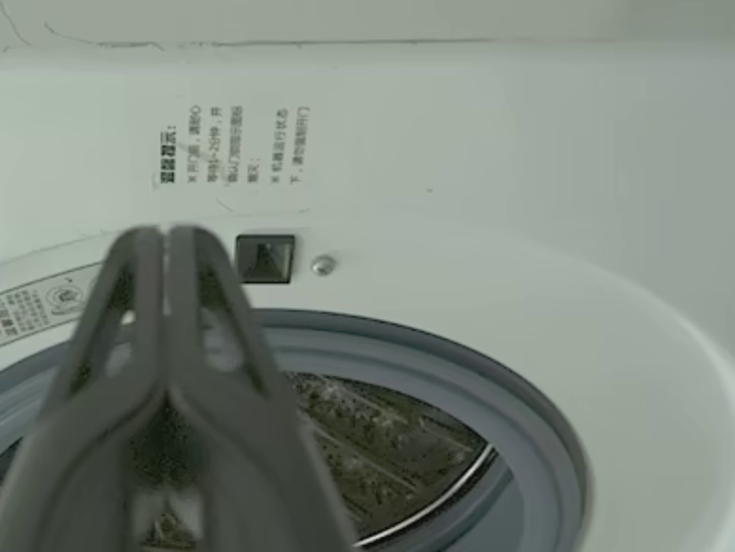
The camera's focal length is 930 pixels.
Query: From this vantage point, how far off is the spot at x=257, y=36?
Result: 29.1 cm.
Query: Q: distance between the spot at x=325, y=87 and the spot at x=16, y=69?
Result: 9.6 cm.
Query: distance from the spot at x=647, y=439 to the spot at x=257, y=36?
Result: 27.4 cm.
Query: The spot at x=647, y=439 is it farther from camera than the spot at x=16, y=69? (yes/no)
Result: Yes.
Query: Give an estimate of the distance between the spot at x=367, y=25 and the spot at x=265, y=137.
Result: 5.0 cm.
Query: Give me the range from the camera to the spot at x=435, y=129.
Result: 30.6 cm.
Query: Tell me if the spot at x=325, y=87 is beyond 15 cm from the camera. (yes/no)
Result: Yes.
